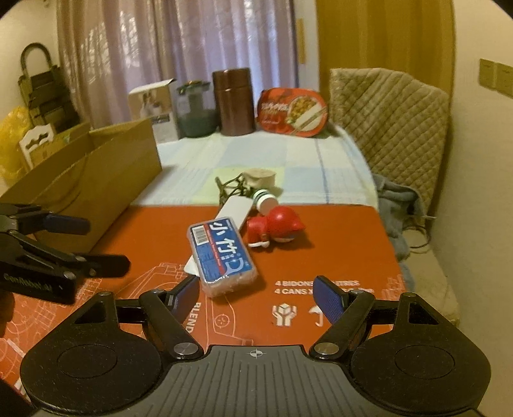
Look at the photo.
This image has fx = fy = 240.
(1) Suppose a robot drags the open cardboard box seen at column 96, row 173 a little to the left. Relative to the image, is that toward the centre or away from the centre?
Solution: away from the centre
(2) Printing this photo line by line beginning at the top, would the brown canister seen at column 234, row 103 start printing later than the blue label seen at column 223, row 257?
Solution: no
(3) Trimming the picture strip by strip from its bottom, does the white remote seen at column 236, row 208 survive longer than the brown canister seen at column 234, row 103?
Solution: no
